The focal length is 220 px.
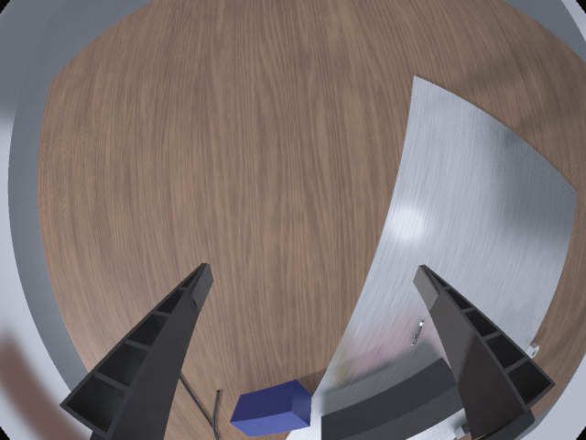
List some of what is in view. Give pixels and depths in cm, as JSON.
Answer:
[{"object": "box", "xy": [398, 408], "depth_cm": 12.7}, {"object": "block", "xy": [273, 410], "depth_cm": 13.6}, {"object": "bolt", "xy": [418, 332], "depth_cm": 14.3}]

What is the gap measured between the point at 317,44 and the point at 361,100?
0.058 meters

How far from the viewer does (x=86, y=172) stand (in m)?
0.166

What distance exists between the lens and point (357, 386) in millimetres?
157

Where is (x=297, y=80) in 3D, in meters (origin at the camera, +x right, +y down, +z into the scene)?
(0.003, -0.100, 0.138)

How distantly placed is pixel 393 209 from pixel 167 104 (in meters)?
0.195

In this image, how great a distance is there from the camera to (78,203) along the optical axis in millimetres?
171

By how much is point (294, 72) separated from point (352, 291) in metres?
0.164

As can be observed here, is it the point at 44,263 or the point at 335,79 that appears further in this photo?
the point at 44,263

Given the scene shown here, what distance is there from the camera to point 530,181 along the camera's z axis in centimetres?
12.0

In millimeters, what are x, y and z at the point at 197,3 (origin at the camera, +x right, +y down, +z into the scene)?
(-97, -220, 134)

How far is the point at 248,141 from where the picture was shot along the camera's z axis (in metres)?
0.146

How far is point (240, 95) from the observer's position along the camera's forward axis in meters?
0.143

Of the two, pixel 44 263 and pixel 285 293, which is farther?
pixel 44 263

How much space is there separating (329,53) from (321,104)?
0.045 meters

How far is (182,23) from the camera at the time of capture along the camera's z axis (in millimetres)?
138

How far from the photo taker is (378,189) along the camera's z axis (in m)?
0.141
